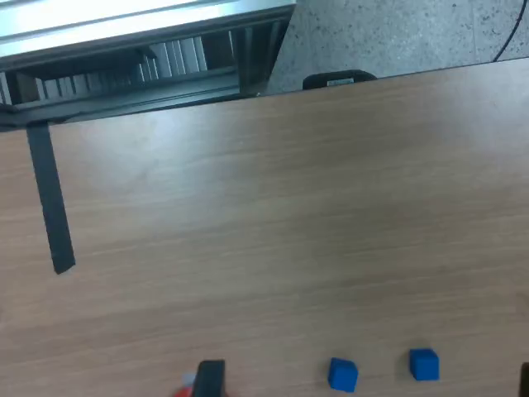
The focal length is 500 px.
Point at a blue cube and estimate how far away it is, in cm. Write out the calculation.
Pixel: (342, 380)
Endpoints: (329, 372), (357, 378)
Span in pixels = √((357 - 329)² + (378 - 372)²) = 29 px
Actual span ≈ 3.0 cm
Distance = focal length · actual span / span in pixels = 500 · 3.0 / 29 = 51.7 cm
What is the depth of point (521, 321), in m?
0.576
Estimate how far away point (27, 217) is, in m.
0.542
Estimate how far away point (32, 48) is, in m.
0.475
